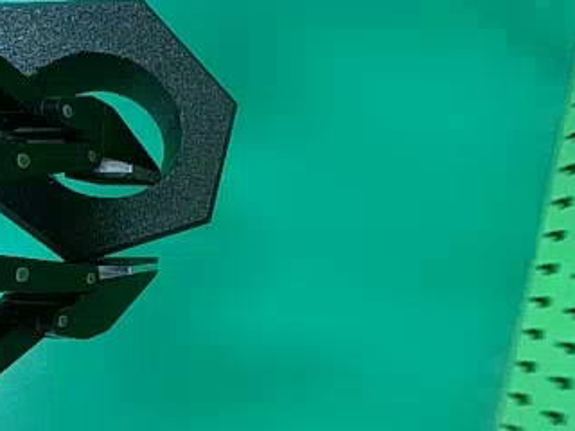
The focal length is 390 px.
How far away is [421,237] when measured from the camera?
0.533 meters

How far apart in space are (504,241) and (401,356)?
0.747ft

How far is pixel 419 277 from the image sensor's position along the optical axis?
1.761ft

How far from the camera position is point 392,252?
0.529 meters

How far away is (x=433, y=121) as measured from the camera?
51.9cm

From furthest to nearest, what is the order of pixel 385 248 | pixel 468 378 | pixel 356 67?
pixel 468 378 > pixel 385 248 > pixel 356 67

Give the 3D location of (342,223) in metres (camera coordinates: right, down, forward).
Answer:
(0.074, 0.011, 0.517)

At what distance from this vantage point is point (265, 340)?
1.675 ft

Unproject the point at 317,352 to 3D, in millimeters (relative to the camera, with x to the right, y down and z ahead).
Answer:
(41, 186, 522)

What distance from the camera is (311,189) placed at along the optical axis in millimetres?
508

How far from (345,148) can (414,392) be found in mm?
368

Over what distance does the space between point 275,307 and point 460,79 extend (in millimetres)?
394

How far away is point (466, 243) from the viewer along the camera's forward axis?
0.543 metres

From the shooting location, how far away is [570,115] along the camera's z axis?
1.808ft

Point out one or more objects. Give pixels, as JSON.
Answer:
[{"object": "nut", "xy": [202, 133]}]

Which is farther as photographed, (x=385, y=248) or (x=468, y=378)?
(x=468, y=378)

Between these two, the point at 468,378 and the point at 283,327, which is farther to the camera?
the point at 468,378

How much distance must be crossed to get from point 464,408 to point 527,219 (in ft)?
1.001
